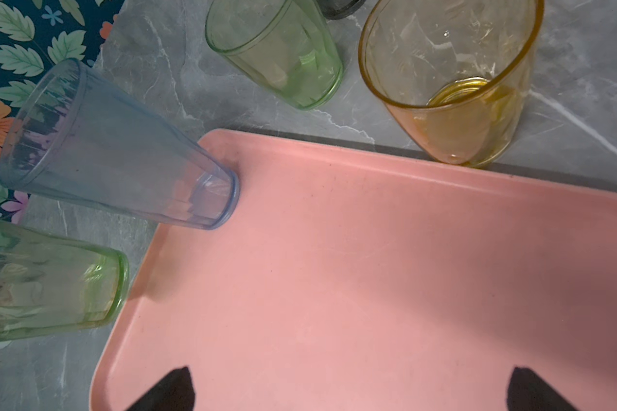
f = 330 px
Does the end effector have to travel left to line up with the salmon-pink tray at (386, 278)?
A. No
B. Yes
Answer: A
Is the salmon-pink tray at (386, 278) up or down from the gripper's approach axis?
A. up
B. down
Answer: B
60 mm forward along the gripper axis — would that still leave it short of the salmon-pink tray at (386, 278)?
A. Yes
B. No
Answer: A
